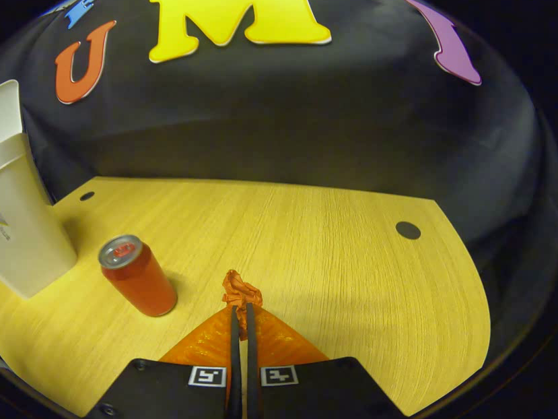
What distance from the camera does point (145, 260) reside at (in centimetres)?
16.5

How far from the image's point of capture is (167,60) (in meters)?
0.281

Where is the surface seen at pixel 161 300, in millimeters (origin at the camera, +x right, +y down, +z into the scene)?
(-124, 114, 190)

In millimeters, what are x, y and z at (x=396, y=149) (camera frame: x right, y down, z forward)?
(246, -137, 382)

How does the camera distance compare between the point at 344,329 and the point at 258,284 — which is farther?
the point at 258,284

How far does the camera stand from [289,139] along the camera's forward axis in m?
0.403

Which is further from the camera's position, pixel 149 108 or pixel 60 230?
pixel 149 108

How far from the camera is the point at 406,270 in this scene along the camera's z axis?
0.278 m

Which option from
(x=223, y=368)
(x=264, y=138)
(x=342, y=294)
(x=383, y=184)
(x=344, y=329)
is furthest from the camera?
(x=383, y=184)

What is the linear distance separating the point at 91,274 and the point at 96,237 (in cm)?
11.0

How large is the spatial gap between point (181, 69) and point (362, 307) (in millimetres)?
532

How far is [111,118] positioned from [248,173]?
389 mm

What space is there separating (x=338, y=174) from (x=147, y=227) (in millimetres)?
408

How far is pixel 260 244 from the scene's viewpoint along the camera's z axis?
1.061 ft

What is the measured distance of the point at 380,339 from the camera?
0.187 metres

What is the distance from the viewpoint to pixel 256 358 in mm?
75

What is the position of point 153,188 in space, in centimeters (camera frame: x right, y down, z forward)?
(-30.6, -6.1, 46.6)

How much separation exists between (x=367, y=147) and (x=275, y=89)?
21.3cm

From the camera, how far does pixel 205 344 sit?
0.082 m

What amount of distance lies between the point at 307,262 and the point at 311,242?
4.7cm

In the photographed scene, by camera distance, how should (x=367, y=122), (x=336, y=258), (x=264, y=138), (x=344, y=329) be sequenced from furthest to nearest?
(x=264, y=138), (x=367, y=122), (x=336, y=258), (x=344, y=329)

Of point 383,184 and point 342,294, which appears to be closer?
point 342,294

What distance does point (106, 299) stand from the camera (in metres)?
0.201
